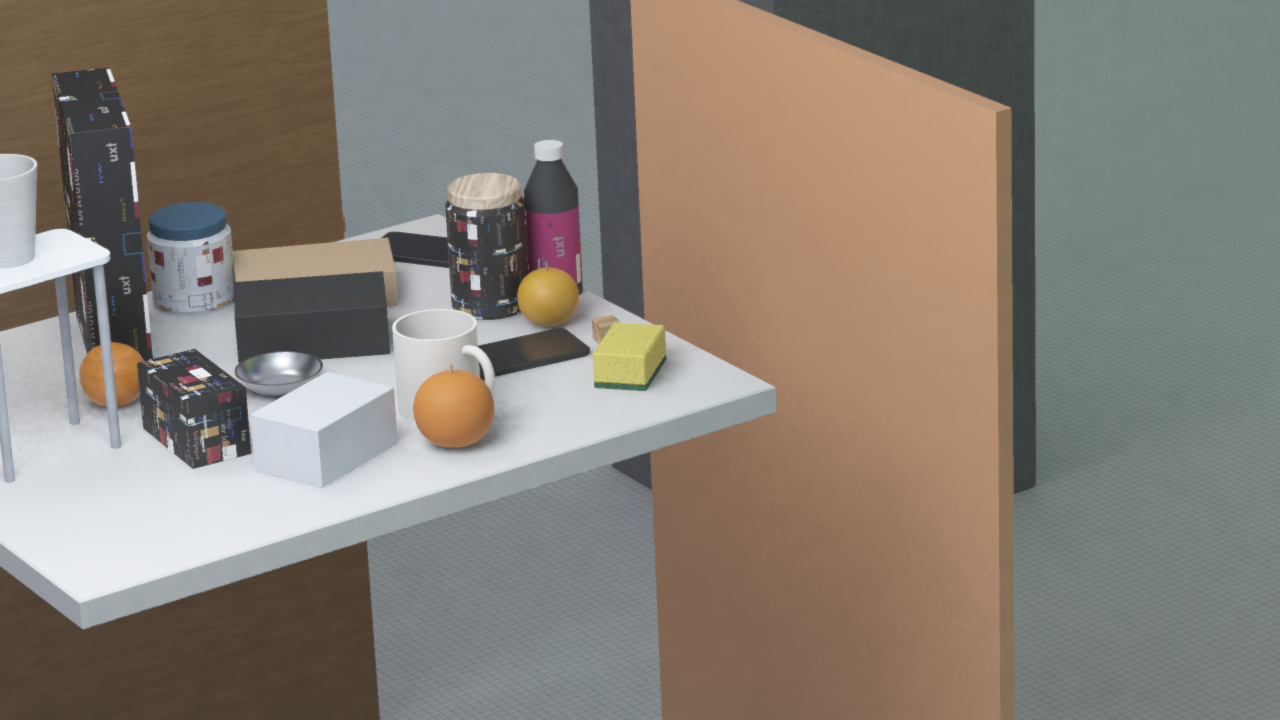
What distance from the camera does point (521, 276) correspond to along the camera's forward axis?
167.51 inches

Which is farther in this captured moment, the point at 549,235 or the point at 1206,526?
the point at 1206,526

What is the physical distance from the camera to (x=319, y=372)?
160.95 inches

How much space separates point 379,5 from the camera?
784.0cm

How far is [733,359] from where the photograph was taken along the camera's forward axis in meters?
4.648

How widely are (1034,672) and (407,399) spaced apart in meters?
1.377

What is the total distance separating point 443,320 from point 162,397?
0.976 ft

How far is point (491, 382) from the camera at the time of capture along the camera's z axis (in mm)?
3980

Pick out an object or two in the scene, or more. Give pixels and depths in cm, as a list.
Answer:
- box [313,316]: 415.8 cm
- bottle [553,214]: 426.2 cm

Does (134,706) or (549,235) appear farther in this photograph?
(134,706)

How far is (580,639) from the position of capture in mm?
5262

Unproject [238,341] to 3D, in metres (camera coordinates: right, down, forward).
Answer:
(-0.414, -0.019, 4.160)

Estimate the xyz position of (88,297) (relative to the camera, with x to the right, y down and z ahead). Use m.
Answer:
(-0.561, -0.064, 4.102)

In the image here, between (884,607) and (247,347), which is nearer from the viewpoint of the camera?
(247,347)

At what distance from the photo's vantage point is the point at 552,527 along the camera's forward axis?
18.326 feet

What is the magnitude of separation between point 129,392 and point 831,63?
0.846m

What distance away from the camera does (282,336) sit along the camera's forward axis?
4.163 metres

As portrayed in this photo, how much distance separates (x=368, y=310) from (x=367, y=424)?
0.268 m
